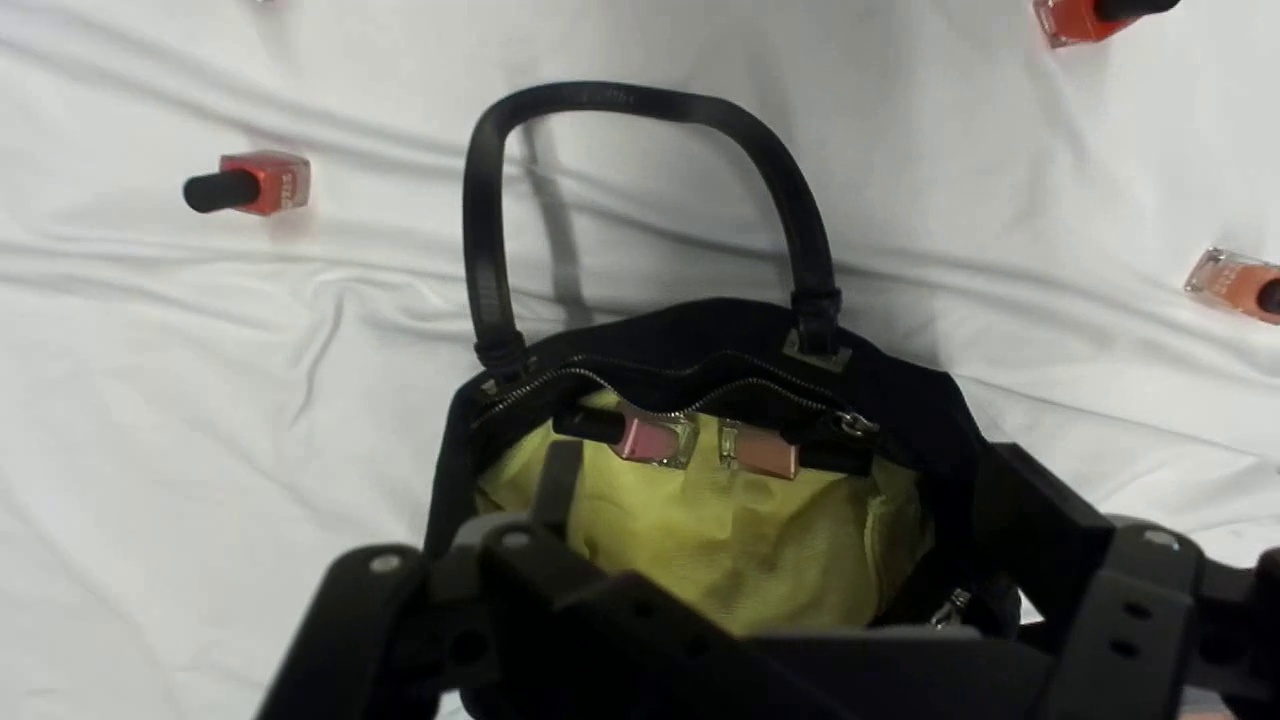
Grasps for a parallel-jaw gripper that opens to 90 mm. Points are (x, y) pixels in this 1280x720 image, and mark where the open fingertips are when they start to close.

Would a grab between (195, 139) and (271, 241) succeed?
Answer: Yes

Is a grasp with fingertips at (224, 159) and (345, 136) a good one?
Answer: No

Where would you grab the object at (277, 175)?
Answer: [[221, 139], [263, 231]]

